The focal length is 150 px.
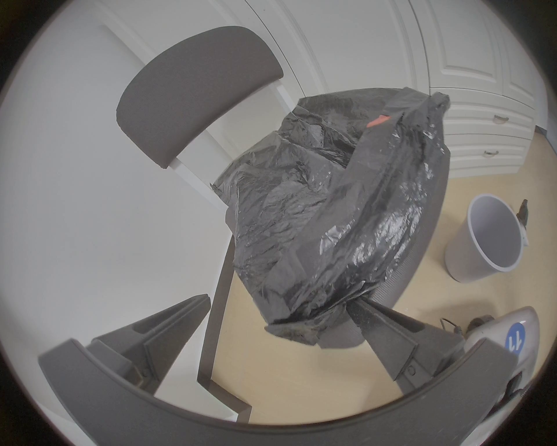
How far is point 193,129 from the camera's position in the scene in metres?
0.250

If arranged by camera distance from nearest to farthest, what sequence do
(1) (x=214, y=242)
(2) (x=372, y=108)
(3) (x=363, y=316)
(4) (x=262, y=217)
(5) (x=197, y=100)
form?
1. (3) (x=363, y=316)
2. (4) (x=262, y=217)
3. (2) (x=372, y=108)
4. (5) (x=197, y=100)
5. (1) (x=214, y=242)

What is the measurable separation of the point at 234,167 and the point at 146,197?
1.498ft

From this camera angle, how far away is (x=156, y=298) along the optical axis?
1.505ft

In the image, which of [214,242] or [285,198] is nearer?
[285,198]

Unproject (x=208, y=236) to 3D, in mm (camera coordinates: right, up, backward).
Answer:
(-362, -65, -736)

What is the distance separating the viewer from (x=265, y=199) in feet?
0.525

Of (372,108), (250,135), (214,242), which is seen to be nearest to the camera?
(372,108)

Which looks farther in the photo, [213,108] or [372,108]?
[213,108]

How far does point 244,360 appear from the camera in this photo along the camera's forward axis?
1.745 feet

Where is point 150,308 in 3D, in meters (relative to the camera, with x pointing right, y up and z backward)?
(-0.498, -0.331, -0.427)

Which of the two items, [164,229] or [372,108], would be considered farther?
[164,229]

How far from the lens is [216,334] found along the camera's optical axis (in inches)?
25.47

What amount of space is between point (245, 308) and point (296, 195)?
71.5cm

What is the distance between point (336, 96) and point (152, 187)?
676 millimetres

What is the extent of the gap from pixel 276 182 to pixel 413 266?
186 millimetres

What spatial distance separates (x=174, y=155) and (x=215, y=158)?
0.428 m

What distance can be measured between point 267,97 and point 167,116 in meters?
0.298

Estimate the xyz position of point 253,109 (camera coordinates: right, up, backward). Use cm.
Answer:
(-8.4, 38.4, -43.0)

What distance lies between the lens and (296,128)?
26.9 cm

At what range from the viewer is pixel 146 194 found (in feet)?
1.533

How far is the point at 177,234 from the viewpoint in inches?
23.01

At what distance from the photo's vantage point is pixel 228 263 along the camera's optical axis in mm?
823
